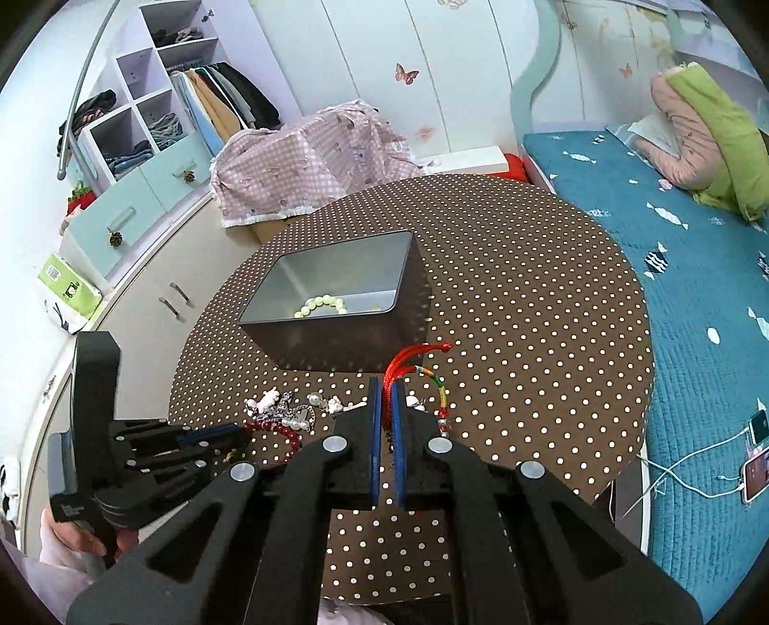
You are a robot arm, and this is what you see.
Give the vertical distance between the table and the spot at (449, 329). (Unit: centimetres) 0.0 cm.
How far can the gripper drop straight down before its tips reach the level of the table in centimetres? 7.6 cm.
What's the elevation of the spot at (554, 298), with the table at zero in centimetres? 0.0 cm.
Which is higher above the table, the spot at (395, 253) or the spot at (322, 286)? The spot at (395, 253).
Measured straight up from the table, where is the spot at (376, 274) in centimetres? 2.4 cm.
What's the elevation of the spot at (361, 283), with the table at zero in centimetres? 1.6 cm.
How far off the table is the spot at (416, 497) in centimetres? 11.3 cm.
